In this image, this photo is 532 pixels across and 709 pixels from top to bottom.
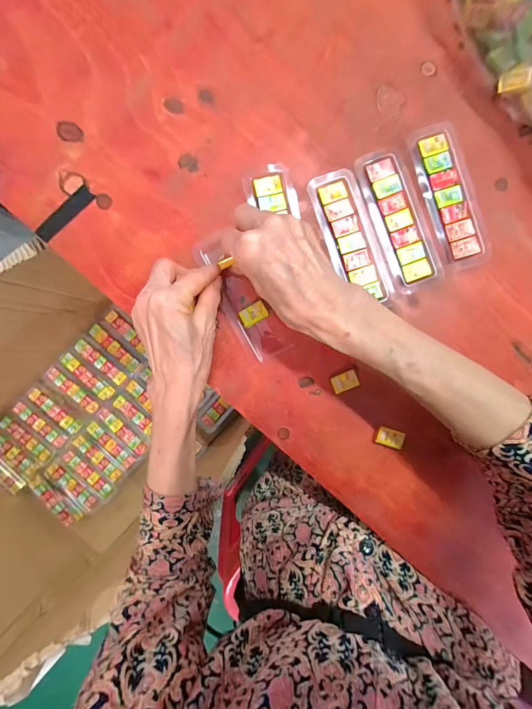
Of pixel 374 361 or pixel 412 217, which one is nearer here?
pixel 374 361

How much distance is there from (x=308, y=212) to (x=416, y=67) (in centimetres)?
17.9

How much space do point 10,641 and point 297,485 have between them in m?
0.515

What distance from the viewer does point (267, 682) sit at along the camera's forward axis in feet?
0.707

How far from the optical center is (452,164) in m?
0.301

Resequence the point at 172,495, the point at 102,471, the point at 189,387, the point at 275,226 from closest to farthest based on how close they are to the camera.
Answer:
the point at 275,226
the point at 189,387
the point at 172,495
the point at 102,471

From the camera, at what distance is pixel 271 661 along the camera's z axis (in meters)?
0.236

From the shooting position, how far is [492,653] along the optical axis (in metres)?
0.302

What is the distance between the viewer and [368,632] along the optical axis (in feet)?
0.930

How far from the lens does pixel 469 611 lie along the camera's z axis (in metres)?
0.309

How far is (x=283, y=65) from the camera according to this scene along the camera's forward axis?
308mm

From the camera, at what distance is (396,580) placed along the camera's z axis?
0.308 metres

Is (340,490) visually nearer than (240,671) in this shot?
No

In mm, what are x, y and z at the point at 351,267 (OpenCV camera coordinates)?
(83, -84, 302)

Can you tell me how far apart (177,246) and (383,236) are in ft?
0.661

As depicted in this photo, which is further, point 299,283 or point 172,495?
point 172,495

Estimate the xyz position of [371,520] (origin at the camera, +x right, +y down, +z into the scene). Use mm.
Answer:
(106, 167, 314)

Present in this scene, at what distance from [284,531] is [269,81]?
18.96 inches

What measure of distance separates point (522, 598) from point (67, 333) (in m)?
0.806

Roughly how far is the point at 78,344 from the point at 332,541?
593 millimetres

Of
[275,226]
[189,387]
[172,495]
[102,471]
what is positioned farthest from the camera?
[102,471]

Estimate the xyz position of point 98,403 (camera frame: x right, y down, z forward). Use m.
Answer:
(-0.349, 0.102, 0.650)

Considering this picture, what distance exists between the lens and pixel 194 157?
1.014ft
